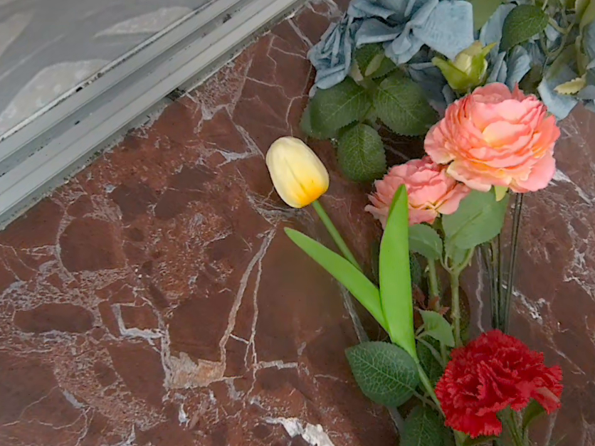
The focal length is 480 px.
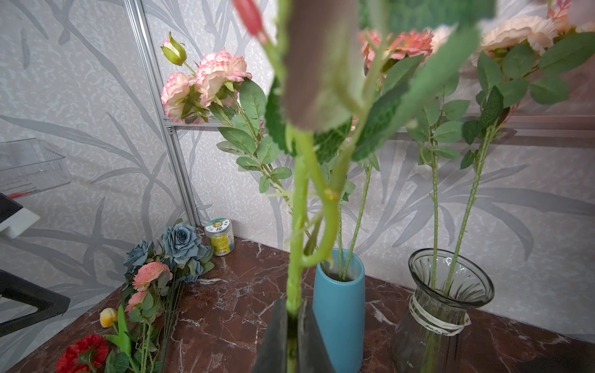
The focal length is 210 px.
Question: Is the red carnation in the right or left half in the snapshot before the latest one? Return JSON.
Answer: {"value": "right"}

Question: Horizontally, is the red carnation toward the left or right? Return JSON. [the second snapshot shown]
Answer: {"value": "left"}

